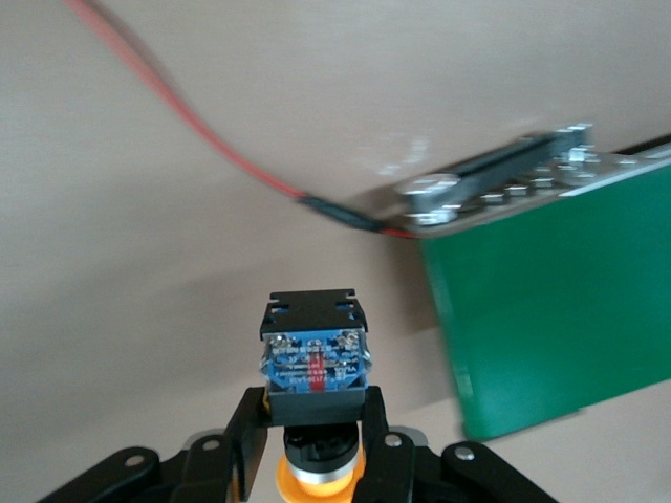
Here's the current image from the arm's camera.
dist point (111, 450) to point (368, 245) (inches) ... 10.0
depth to point (368, 245) (inches) ... 11.2
less depth (point (296, 386) vs point (398, 245)) ... point (296, 386)
camera depth of point (111, 450) (inches) ... 12.3
point (511, 61) depth (from camera) (inches) ... 10.0
